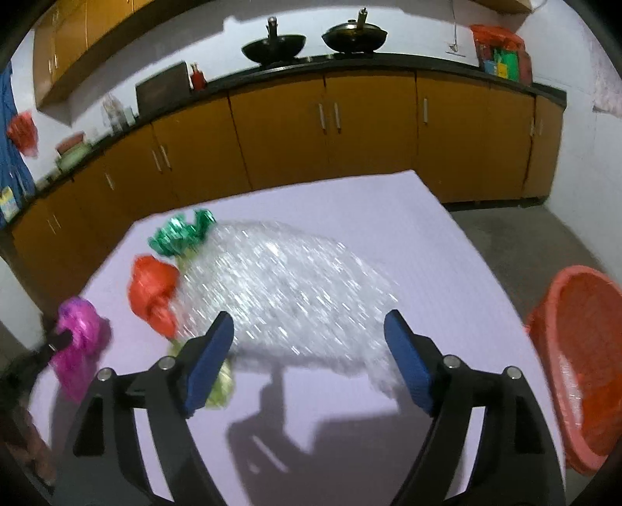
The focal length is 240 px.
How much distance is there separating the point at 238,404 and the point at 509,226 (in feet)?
4.711

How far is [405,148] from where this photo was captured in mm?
906

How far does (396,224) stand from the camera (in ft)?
0.894

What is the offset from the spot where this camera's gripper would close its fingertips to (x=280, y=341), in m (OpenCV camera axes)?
(-0.020, 0.018, 0.012)

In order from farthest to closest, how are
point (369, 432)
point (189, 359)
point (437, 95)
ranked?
point (437, 95), point (369, 432), point (189, 359)

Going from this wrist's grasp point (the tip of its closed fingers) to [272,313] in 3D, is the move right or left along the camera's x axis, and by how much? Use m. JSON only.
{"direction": "left", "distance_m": 0.025}

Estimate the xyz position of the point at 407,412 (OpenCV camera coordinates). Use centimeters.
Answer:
(6.5, 10.5, 12.3)

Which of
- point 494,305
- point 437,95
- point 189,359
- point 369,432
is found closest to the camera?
point 189,359

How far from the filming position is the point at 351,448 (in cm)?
11.2

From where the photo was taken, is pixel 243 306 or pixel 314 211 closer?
pixel 243 306

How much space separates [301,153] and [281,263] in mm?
863

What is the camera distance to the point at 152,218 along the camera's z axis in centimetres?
42.1

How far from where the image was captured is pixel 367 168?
97.1cm

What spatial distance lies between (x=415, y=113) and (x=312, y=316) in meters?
1.004

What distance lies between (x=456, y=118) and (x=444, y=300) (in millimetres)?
1037

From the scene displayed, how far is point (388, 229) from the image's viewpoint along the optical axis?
0.884 ft

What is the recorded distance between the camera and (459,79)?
670mm

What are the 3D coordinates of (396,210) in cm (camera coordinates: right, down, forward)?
(11.3, -5.5, 29.4)

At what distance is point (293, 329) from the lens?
0.143 metres

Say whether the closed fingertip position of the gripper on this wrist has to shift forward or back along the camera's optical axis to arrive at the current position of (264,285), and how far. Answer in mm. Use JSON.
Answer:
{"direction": "forward", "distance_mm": 30}

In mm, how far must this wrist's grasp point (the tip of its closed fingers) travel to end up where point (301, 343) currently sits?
23

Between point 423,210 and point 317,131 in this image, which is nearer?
point 423,210

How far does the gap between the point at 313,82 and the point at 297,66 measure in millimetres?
91

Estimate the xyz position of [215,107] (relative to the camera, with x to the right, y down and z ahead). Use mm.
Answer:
(-378, -583, 772)

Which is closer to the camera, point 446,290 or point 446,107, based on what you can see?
point 446,290

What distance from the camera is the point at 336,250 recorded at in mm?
178
